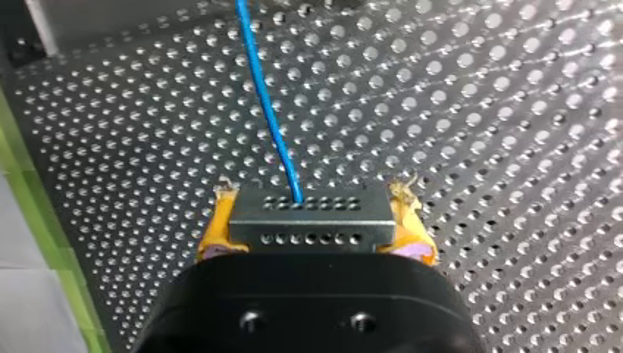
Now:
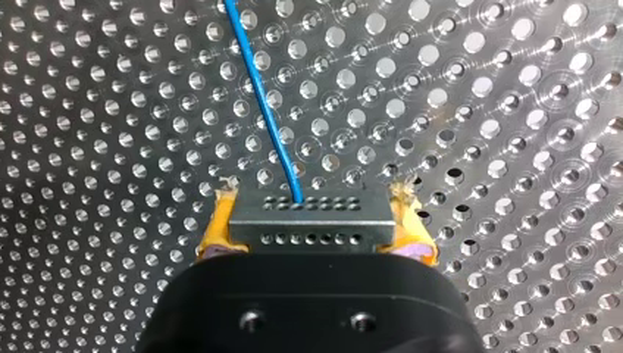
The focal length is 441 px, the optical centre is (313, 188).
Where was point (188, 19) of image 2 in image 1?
[319, 135]
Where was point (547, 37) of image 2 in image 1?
[561, 172]
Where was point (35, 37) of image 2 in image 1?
[206, 132]
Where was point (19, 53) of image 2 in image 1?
[192, 141]
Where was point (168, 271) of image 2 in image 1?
hidden
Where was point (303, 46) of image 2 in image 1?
[397, 160]
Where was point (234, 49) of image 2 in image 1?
[349, 156]
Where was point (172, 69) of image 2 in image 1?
[303, 164]
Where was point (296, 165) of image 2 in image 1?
hidden
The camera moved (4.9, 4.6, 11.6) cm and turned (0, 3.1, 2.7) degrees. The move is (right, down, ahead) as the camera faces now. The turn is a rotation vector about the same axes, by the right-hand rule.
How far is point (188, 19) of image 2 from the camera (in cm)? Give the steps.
Match in image 1: (319, 135)
Lens distortion: small
With the camera's turn undone = (319, 135) rotated by (0, -3.1, -2.7) degrees = (293, 135)
Disparity in y = 135 - 19 = 116 px
Pixels from centre = 135 - 188 = -53 px
Depth = (focal length * move down - pixels from centre * move ahead) / disparity = (441 * 4.6 - (-53) * 11.6) / 116 = (2028.6 - (-614.8)) / 116 = 2643.4 / 116 = 22.8 cm
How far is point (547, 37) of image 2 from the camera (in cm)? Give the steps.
Match in image 1: (561, 172)
Lens distortion: small
With the camera's turn undone = (561, 172) rotated by (0, -3.1, -2.7) degrees = (530, 162)
Disparity in y = 162 - 37 = 125 px
Pixels from centre = 162 - 188 = -26 px
Depth = (focal length * move down - pixels from centre * move ahead) / disparity = (441 * 4.6 - (-26) * 11.6) / 125 = (2028.6 - (-301.6)) / 125 = 2330.2 / 125 = 18.6 cm
